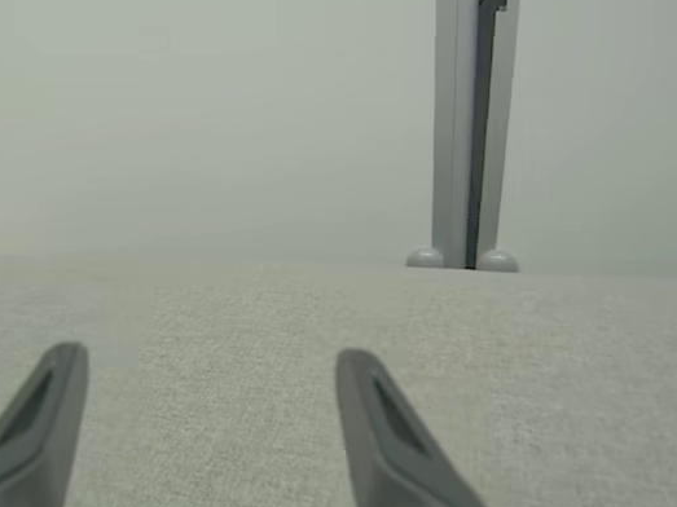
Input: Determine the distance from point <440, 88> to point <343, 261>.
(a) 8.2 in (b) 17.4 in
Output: a
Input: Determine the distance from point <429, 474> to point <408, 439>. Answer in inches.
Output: 0.3 in
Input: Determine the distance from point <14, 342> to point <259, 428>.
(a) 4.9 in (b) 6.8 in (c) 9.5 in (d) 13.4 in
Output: b
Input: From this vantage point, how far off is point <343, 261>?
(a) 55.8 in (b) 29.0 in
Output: b
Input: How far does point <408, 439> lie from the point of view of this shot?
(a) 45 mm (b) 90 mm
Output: b
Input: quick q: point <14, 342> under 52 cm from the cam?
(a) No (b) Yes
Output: b
